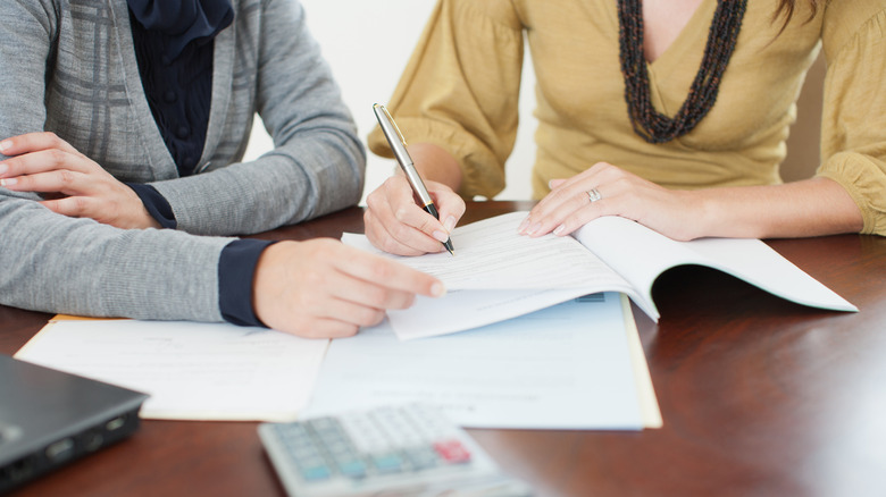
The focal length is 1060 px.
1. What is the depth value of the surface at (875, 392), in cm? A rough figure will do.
Close to 69 centimeters.
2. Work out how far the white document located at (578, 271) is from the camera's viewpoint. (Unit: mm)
It's roughly 802 millimeters from the lens.
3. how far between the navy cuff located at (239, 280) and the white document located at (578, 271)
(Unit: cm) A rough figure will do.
I'd say 25 centimeters.
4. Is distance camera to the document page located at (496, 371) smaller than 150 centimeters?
Yes
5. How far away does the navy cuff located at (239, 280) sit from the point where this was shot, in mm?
Maybe 765 millimeters.
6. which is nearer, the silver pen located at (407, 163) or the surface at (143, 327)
The surface at (143, 327) sits closer.
